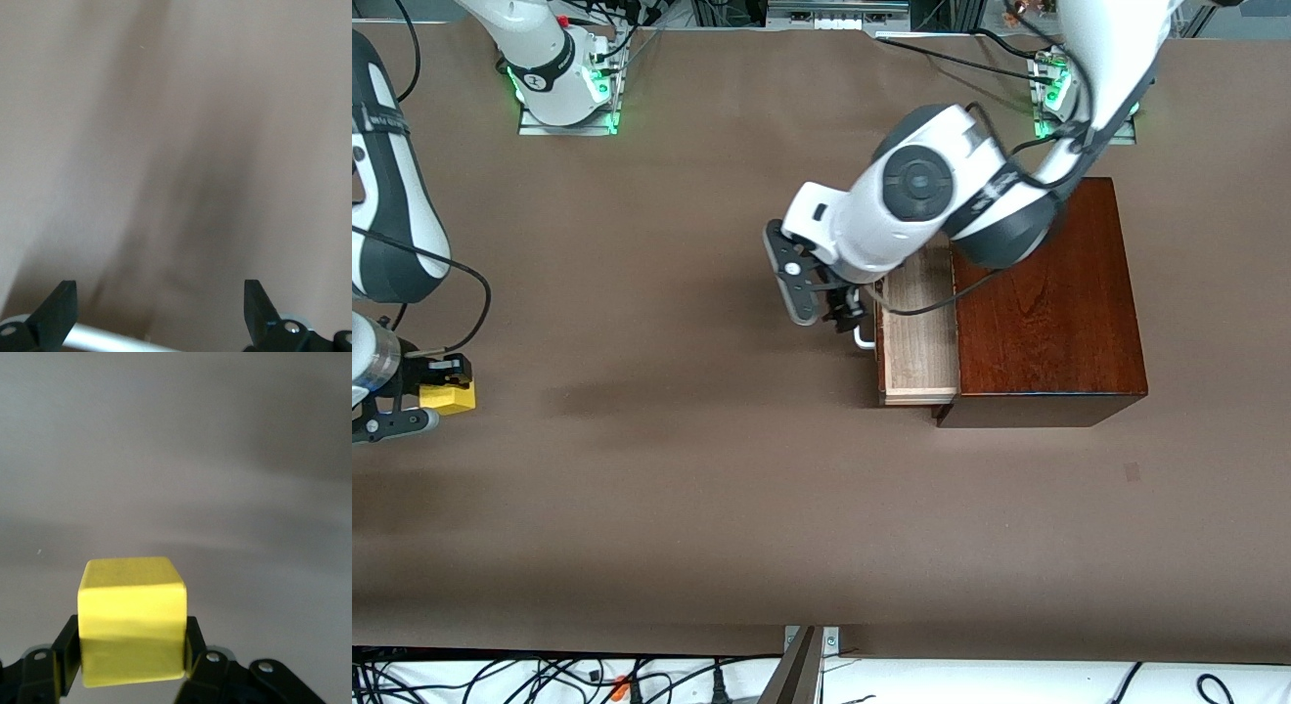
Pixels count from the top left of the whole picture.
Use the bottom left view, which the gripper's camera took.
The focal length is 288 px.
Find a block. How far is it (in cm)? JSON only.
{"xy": [132, 618], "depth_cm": 13.3}
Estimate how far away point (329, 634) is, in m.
0.36
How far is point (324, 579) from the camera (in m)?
0.35
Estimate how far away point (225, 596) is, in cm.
34.2
